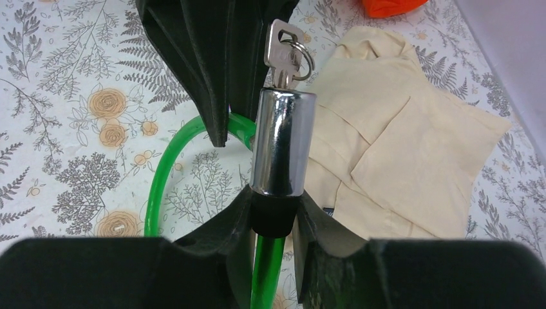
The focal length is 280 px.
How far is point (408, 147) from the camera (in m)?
0.310
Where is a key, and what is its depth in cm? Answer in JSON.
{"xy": [281, 57], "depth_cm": 10.1}
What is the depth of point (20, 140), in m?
0.290
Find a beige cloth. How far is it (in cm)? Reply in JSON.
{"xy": [404, 141], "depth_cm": 30.8}
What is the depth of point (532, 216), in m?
0.391
